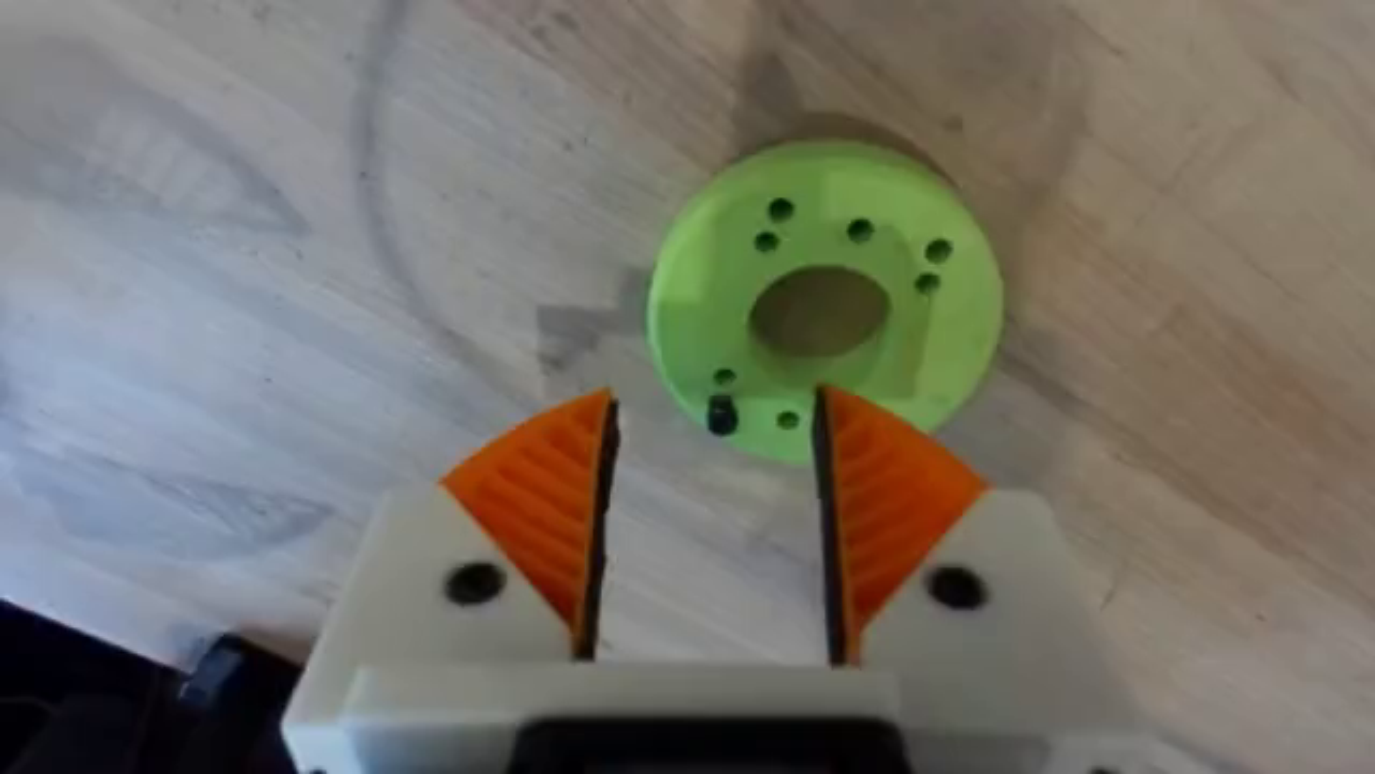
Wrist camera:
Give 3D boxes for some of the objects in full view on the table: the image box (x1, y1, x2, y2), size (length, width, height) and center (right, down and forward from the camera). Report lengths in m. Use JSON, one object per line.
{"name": "green round disc", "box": [647, 142, 1003, 462], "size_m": [0.075, 0.065, 0.041], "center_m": [0.031, -0.025, 0.187]}

